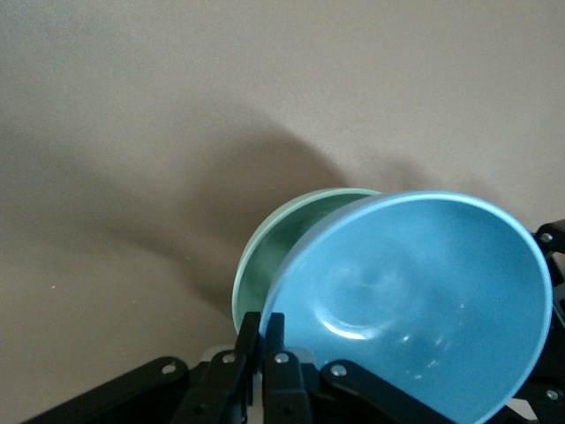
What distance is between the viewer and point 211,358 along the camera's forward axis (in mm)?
120

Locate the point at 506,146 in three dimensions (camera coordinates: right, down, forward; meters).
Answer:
(0.176, -0.056, 0.271)

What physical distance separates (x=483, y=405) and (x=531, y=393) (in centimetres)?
4.8

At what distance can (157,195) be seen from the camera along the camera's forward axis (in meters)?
0.22

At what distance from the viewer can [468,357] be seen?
0.17 meters

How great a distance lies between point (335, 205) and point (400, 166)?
0.07 meters

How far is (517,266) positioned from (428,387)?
78mm

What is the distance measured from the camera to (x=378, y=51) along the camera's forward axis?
22.5cm

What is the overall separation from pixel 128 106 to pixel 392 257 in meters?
0.17

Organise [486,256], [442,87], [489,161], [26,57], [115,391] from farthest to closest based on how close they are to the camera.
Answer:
[489,161]
[442,87]
[26,57]
[486,256]
[115,391]

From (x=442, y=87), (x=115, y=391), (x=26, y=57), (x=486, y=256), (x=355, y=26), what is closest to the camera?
(x=115, y=391)

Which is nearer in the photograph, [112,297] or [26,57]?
[26,57]

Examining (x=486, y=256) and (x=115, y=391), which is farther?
(x=486, y=256)

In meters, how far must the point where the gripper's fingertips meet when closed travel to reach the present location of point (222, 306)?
0.10

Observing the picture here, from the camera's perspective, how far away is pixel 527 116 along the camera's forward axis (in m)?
0.27

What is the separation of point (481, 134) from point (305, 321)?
20.0 centimetres

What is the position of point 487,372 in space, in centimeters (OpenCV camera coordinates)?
(9.7, 7.5, 16.3)

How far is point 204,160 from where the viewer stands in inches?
8.62

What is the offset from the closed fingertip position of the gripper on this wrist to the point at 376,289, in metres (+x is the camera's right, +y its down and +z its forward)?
(0.062, -0.020, 0.030)

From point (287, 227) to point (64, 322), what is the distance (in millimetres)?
163

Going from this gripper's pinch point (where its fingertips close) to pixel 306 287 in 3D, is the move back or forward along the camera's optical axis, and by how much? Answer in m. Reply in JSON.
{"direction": "forward", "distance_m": 0.021}

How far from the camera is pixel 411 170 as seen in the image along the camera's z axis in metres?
0.26

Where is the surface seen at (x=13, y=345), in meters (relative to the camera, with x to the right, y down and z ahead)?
(-0.179, 0.086, 0.224)

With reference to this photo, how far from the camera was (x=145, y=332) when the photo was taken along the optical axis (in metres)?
0.24

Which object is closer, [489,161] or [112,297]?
[112,297]

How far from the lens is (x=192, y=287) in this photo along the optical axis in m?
0.24

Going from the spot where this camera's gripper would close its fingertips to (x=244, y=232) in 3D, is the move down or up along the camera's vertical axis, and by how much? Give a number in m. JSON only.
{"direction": "up", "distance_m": 0.050}
